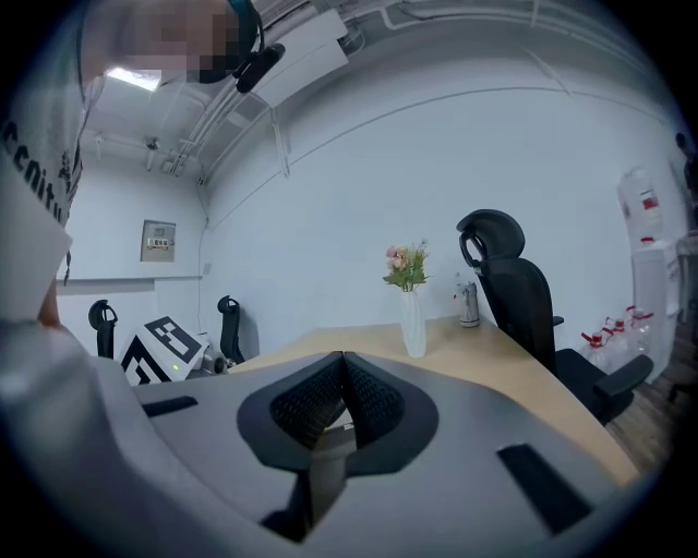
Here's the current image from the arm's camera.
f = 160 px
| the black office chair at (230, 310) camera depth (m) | 1.37 |
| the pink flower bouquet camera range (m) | 0.47 |
